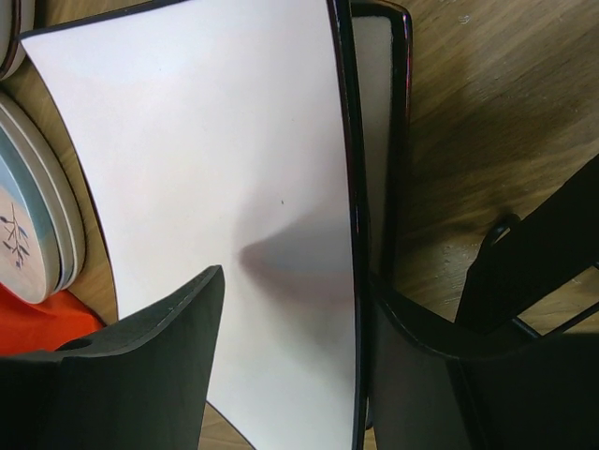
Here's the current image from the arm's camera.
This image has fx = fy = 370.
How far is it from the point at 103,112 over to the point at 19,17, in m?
0.083 m
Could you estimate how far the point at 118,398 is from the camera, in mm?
65 mm
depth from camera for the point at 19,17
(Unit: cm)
21.1 cm
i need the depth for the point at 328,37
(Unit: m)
0.105 m
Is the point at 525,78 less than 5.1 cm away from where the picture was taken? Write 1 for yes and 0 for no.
0
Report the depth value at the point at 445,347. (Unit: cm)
7.0 cm
